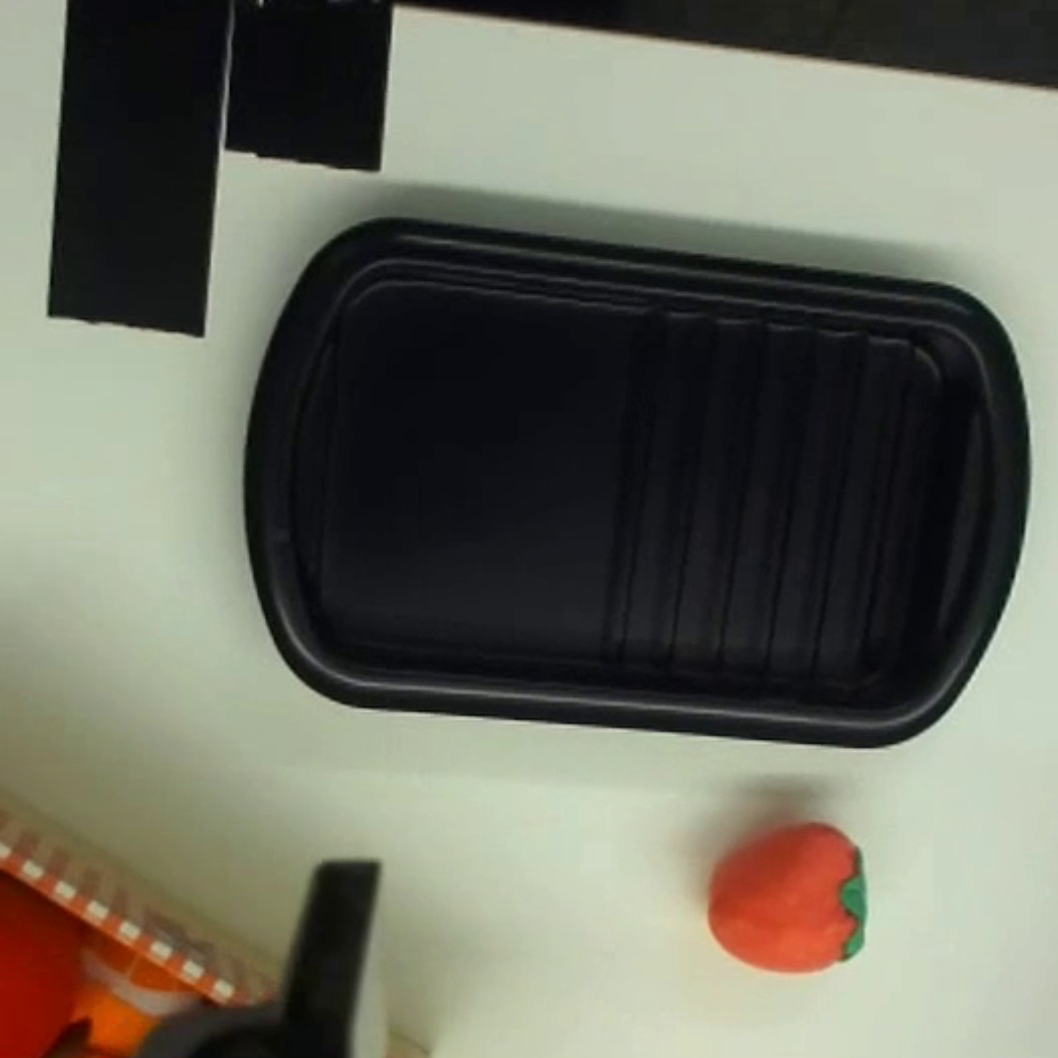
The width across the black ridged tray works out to 0.15 meters.
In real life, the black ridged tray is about 0.26 meters long.
